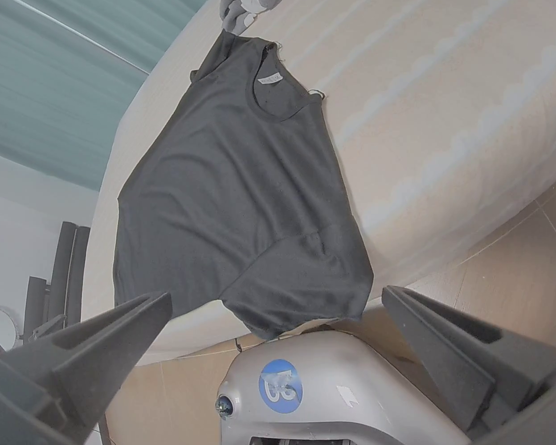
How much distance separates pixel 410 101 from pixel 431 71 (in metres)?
0.035

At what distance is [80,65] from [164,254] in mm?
1862

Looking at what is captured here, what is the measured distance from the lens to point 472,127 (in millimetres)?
128

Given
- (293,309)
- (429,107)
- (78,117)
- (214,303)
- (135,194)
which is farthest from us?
(78,117)

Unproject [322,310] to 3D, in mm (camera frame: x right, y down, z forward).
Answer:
(41, 84, 215)

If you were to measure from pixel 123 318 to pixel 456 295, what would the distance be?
58.1 cm

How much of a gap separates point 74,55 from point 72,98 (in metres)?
0.384

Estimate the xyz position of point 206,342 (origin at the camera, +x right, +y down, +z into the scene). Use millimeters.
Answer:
(-116, 204, 363)

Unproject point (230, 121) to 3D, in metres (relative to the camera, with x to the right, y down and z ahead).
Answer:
(-0.071, -0.146, 0.313)

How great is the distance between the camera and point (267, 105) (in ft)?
0.883

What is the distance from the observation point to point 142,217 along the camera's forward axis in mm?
459

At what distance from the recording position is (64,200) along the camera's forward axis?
190.3 centimetres

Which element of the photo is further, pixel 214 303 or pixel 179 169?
pixel 179 169

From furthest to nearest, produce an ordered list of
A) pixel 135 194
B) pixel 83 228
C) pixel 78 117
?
1. pixel 83 228
2. pixel 78 117
3. pixel 135 194

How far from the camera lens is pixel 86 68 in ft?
3.697

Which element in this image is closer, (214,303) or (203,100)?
(214,303)

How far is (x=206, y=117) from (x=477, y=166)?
389mm

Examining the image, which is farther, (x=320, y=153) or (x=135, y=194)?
(x=135, y=194)

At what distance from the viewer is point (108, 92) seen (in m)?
1.362

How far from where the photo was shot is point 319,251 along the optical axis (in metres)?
0.188

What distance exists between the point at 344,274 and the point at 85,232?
9.060 feet

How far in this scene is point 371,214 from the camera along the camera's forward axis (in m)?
0.174

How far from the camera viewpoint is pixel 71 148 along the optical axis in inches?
64.98
